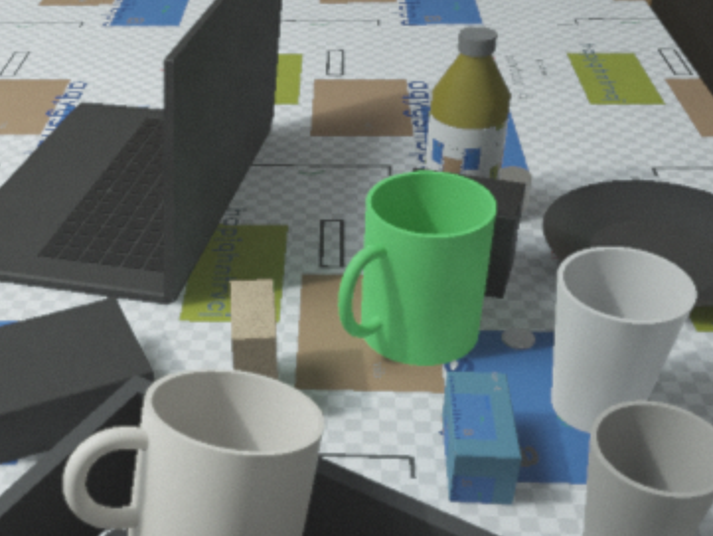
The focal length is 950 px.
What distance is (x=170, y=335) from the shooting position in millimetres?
712

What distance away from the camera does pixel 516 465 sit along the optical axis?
56.7 centimetres

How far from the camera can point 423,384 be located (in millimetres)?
677

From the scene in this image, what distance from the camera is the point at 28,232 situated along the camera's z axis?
80.3cm

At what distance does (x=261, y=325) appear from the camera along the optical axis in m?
0.60

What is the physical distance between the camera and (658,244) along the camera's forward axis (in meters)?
0.83

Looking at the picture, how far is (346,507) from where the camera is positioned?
505 millimetres

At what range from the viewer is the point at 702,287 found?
778mm

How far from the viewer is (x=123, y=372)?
611 millimetres
